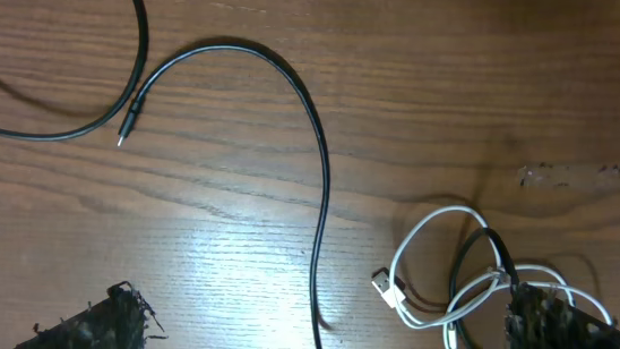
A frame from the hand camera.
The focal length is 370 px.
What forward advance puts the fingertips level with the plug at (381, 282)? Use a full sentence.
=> Only counting the approach direction, the plug at (381, 282) is forward of the fingertip plane by 151 mm.
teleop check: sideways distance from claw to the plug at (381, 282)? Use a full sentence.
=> The horizontal offset in the image from the tool tip to the plug at (381, 282) is 48 mm right.
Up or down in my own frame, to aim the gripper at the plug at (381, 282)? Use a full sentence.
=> To aim directly at the plug at (381, 282), the end effector must shift, in its own frame, down.
